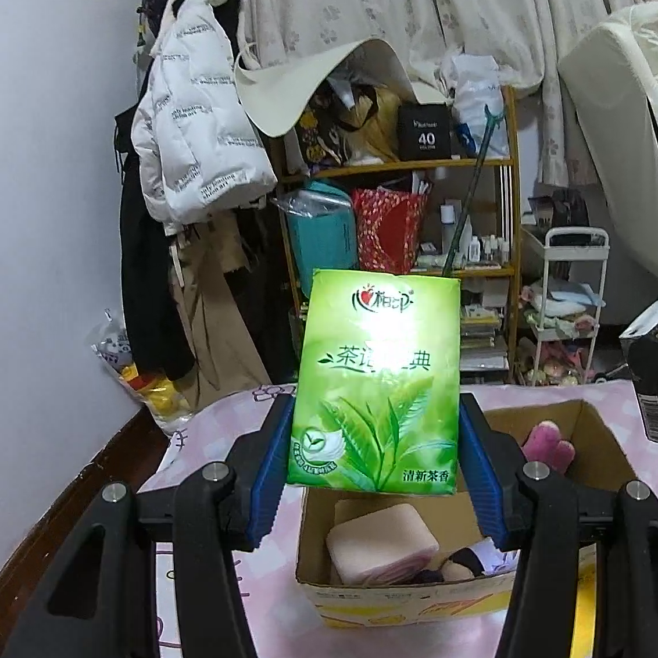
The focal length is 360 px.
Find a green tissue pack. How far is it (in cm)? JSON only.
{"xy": [376, 385], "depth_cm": 10.6}
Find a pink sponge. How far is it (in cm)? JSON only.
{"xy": [380, 542], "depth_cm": 23.1}
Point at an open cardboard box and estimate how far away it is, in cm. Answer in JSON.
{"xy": [415, 594], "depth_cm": 15.8}
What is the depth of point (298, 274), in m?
1.041
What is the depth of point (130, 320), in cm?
84.8
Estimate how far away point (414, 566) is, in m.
0.229
